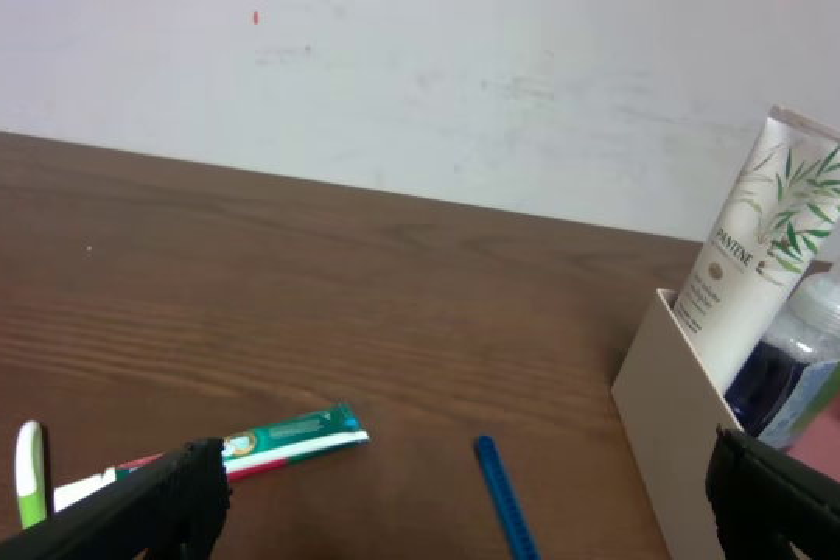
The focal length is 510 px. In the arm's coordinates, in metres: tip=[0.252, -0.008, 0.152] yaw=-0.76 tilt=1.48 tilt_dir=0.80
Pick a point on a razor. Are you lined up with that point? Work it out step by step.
Razor: at (500, 498)
Going straight down, the gripper lands: below the picture
Gap right in the picture ≈ 0.054 m
Gap up in the picture ≈ 0.109 m
Picture right, in the arm's axes = (cos(yaw), sin(yaw)) = (cos(-0.76), sin(-0.76)) = (0.725, -0.689)
Picture up, in the arm's axes = (-sin(yaw), cos(yaw)) = (0.689, 0.725)
Move = gap right × picture right + gap up × picture up = 0.054 × (0.725, -0.689) + 0.109 × (0.689, 0.725) = (0.114, 0.042) m
Target = tip + move = (0.252, -0.008) + (0.114, 0.042) = (0.366, 0.034) m
Distance to move = √(0.114² + 0.042²) = 0.121 m
Lined up (within 0.02 m)? 0.121 ≥ 0.02, so no
